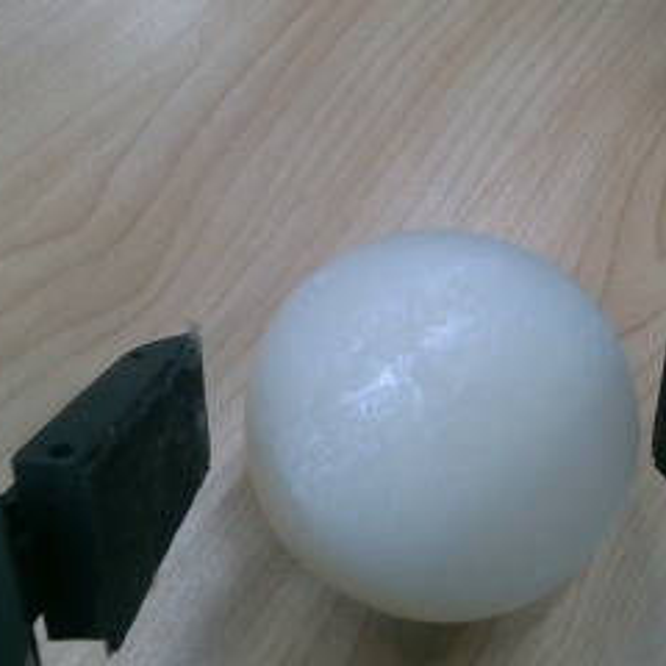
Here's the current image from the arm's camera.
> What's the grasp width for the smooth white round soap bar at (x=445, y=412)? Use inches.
Around 2.4 inches, I'd say.
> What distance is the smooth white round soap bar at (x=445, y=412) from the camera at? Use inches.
3.6 inches from the camera.
